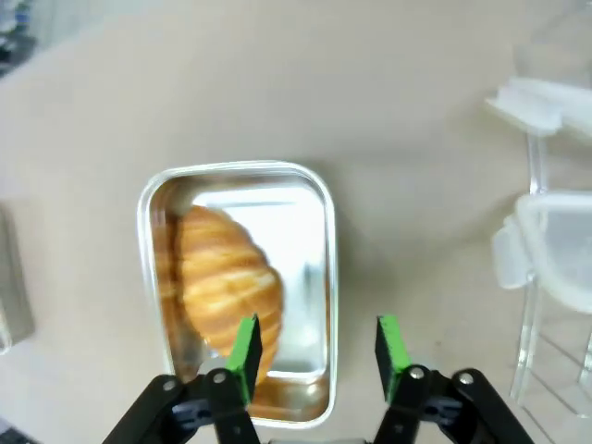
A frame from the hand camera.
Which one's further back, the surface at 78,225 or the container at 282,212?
Looks like the surface at 78,225.
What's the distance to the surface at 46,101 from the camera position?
27.6 cm.
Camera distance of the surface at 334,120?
Close to 23.3 cm.
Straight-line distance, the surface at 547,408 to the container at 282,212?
Best guess: 32.3 cm.
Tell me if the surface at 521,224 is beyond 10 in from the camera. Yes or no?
No.
